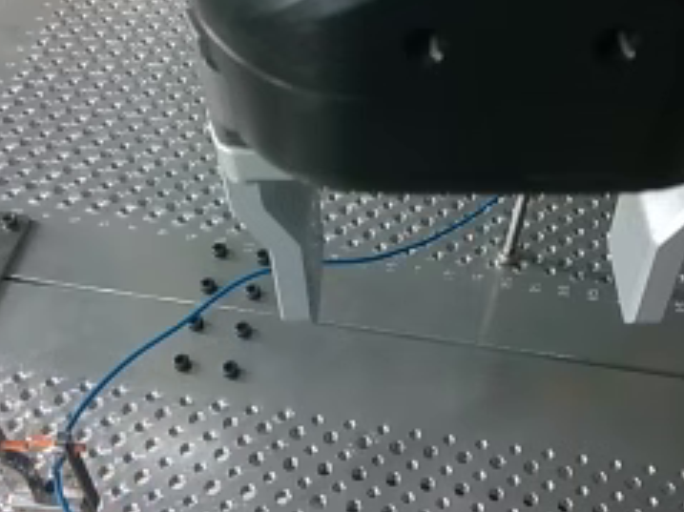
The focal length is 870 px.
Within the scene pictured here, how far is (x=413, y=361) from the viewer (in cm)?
55.0

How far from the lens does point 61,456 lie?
33.7 centimetres

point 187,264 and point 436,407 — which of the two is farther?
point 187,264

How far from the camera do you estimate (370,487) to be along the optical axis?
497 mm

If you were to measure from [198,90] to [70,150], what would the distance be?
112 millimetres

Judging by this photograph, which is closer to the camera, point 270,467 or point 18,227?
point 270,467

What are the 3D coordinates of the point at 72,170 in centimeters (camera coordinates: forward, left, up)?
(64.5, 19.3, 6.2)

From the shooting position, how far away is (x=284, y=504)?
49.0 cm

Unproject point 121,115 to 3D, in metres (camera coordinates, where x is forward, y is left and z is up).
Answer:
(0.682, 0.168, 0.107)

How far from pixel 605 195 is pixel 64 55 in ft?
1.45

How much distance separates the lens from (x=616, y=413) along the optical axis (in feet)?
1.73

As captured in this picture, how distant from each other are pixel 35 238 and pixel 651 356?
0.42 meters

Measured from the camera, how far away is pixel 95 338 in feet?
1.82

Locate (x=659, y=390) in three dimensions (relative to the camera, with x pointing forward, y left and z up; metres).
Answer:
(0.539, -0.201, -0.085)

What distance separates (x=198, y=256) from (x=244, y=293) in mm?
45

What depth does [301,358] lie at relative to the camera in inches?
21.63

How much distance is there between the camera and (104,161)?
2.135ft

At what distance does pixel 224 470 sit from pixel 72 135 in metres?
0.30

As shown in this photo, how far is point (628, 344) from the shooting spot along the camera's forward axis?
560 mm

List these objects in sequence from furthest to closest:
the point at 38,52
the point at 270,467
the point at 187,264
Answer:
the point at 38,52 → the point at 187,264 → the point at 270,467

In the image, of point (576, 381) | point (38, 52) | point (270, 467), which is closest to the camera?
point (270, 467)

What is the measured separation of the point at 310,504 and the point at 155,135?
316 millimetres
